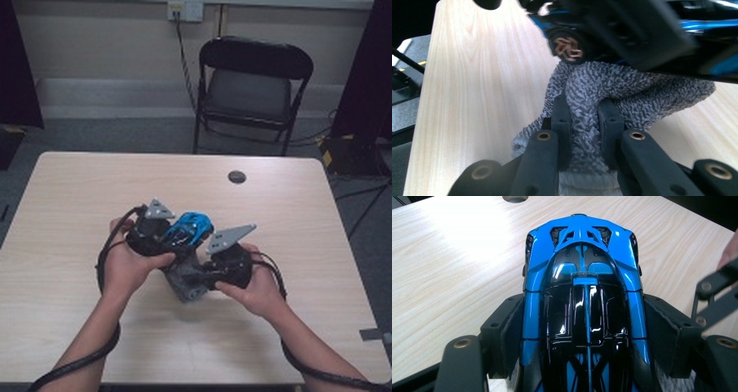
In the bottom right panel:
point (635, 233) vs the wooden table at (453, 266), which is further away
Point (635, 233).

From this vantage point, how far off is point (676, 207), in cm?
Approx. 37.2 cm.

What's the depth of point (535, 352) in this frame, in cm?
Approx. 7.7 cm.

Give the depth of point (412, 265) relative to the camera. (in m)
Approx. 0.235 m.

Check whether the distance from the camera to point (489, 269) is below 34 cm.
Yes.

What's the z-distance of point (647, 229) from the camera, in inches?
Approx. 12.7 in.

